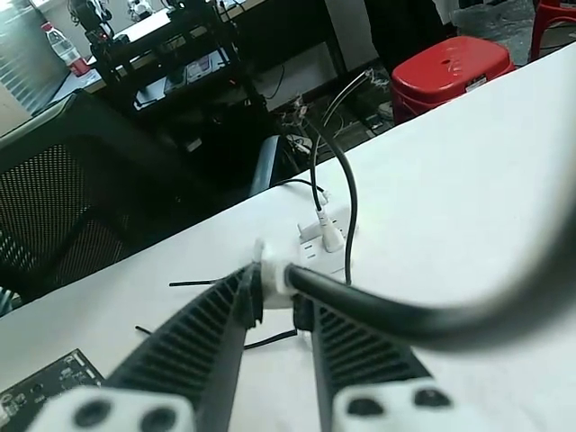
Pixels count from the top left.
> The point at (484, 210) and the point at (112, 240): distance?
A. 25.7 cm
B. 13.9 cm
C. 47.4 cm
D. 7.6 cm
C
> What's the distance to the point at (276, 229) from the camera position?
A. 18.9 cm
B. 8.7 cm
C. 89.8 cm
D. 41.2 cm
D
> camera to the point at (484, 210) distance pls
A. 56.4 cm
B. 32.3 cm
B
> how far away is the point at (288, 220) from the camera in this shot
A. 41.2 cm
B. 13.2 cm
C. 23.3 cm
A
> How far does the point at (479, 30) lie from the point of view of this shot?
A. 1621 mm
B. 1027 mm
A
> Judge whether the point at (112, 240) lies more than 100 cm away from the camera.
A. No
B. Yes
A
